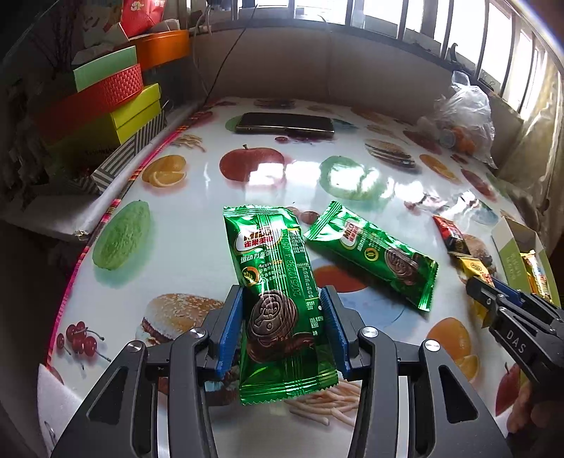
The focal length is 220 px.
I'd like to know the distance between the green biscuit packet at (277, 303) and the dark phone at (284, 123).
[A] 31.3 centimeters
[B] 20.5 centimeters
[A] 31.3 centimeters
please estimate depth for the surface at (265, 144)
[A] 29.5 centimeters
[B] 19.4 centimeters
[A] 29.5 centimeters
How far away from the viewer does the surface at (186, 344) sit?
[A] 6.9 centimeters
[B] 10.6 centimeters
[A] 6.9 centimeters
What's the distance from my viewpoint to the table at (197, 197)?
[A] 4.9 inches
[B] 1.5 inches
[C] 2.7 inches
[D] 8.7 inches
[D] 8.7 inches
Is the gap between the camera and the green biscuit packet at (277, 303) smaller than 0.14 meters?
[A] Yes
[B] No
[A] Yes
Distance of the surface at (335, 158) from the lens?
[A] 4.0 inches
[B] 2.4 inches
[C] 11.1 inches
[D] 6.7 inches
[C] 11.1 inches
